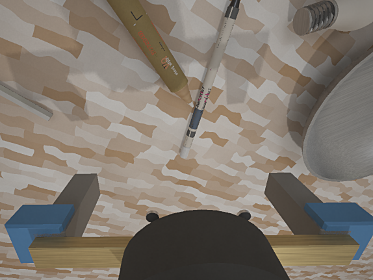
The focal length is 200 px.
the marker seen at (146, 36) lateral displacement from the jaws ... 1 inch left
in-plane offset from the gripper axis to the bulb seen at (338, 10) ... 4 inches right; 4 inches up
left or right from the jaws to the driver bit seen at (2, 90) ... left
sideways alignment to the bowl seen at (342, 125) ... 7 inches right
